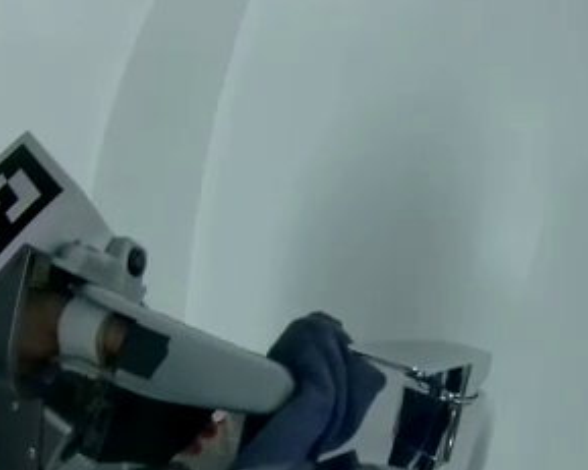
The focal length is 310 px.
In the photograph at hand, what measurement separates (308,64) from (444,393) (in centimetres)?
45.4

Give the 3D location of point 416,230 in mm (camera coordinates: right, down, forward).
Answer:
(104, -6, 255)

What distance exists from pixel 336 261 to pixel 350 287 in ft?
0.113

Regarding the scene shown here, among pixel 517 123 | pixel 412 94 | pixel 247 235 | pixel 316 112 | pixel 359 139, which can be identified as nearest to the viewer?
pixel 517 123

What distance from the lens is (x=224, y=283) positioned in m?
0.476

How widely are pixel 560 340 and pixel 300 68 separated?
463 millimetres

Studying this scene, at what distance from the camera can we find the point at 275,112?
0.469 meters

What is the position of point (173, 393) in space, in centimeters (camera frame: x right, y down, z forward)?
(-4.9, 5.9, 10.6)

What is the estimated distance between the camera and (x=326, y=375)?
0.126 meters

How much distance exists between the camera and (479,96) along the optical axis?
0.239 meters

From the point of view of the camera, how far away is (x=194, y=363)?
11.0 cm

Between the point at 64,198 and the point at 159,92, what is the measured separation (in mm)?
532

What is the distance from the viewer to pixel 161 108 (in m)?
0.570

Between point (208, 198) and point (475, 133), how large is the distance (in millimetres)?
455

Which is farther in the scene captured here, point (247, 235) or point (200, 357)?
point (247, 235)

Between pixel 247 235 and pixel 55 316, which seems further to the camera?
pixel 247 235

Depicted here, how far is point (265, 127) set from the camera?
1.577 ft

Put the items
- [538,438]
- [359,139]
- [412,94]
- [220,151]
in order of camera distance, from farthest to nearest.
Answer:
[220,151] > [359,139] > [412,94] > [538,438]

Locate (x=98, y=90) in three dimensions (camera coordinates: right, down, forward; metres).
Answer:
(-0.388, -0.303, 0.577)

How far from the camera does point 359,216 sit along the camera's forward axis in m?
0.307

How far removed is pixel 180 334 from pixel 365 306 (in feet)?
0.654

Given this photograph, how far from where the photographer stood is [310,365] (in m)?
0.130

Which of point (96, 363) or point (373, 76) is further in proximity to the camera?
point (373, 76)
